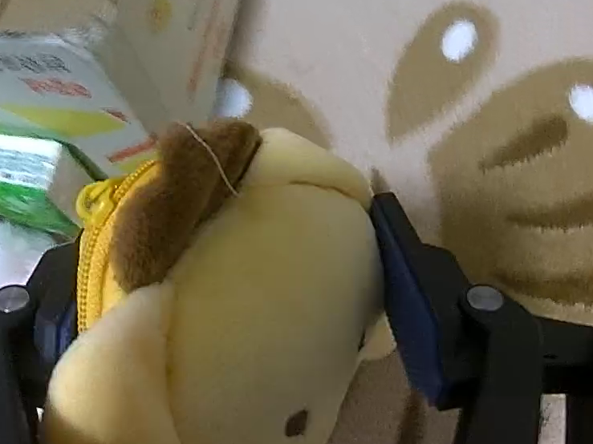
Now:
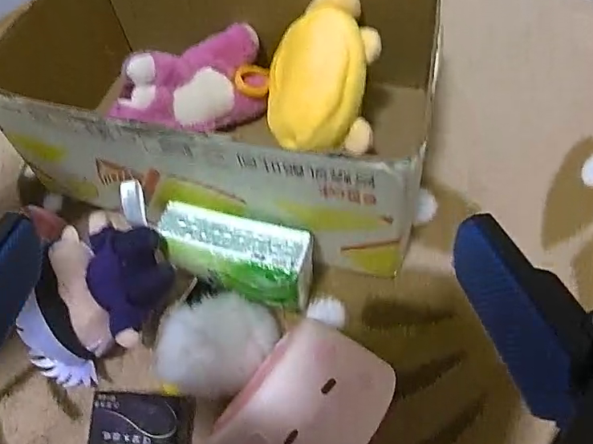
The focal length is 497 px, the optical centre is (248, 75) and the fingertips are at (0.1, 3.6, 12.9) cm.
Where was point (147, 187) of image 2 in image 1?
out of view
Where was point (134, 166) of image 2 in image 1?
out of view
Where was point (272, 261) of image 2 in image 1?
[20, 179]
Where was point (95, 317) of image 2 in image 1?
out of view
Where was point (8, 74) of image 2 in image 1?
out of view
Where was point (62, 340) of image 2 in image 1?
out of view
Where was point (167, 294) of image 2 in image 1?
out of view
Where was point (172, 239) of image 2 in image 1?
out of view
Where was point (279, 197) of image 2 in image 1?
[3, 101]
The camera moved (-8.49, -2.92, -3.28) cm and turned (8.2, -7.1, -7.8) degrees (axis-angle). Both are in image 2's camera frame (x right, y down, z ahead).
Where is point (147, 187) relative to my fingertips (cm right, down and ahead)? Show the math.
In image 1: out of view, so can't triangulate
Depth by eye ≈ 25.5 cm
Right of the camera ≈ -5.4 cm
Down from the camera ≈ 5.9 cm
From the fingertips = (right, down, depth) - fingertips = (-5.4, 5.9, 25.5) - (0.1, 3.6, 12.9) = (-5.5, 2.3, 12.6) cm
Between the fingers? no
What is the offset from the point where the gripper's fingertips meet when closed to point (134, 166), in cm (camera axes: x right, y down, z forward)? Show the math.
In image 1: out of view, so can't triangulate
Depth by eye ≈ 24.1 cm
Right of the camera ≈ -5.7 cm
Down from the camera ≈ 4.5 cm
From the fingertips = (right, down, depth) - fingertips = (-5.7, 4.5, 24.1) - (0.1, 3.6, 12.9) = (-5.8, 0.9, 11.2) cm
Between the fingers? no
